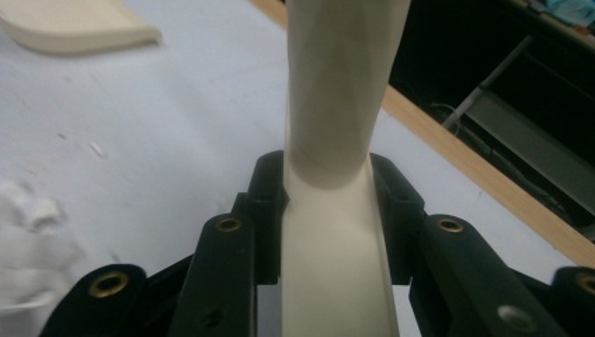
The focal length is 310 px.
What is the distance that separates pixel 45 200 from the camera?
15.9cm

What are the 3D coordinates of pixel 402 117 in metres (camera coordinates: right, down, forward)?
(0.129, -0.064, 0.371)

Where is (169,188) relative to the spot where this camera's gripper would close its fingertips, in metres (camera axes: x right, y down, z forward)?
(-0.088, 0.004, 0.075)

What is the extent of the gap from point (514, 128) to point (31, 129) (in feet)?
5.423

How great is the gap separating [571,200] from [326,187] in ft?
5.808

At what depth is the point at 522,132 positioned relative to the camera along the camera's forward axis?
1352 millimetres

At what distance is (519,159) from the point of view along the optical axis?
55.89 inches

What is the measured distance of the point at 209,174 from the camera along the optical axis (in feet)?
0.671

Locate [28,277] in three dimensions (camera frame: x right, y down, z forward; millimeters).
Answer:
(-120, 48, 136)

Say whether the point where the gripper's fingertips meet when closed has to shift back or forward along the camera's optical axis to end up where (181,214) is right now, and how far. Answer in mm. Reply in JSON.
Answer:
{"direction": "forward", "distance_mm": 68}

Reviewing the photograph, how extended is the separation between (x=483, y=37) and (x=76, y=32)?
1567mm

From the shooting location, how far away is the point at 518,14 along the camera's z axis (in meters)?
0.799

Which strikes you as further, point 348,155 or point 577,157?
point 577,157

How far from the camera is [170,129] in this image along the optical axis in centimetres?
21.8

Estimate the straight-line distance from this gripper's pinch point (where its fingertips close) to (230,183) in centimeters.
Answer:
10.8

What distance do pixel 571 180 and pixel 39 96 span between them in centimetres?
176.8

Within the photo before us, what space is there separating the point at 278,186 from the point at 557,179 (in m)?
1.719

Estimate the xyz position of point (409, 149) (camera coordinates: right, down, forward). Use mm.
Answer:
(113, -20, 306)

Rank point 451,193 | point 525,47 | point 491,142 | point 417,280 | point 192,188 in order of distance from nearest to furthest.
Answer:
point 417,280 < point 192,188 < point 451,193 < point 525,47 < point 491,142

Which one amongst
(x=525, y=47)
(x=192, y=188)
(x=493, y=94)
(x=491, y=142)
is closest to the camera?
(x=192, y=188)

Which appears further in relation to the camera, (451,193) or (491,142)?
(491,142)

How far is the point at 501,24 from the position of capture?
4.161 feet

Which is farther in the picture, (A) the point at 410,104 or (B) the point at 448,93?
(B) the point at 448,93

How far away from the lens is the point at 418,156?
303 mm

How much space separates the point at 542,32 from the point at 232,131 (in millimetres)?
949

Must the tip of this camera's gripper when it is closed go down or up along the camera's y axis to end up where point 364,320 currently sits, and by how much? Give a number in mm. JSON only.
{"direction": "down", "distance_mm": 27}

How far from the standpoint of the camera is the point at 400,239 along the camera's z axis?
8.2 cm
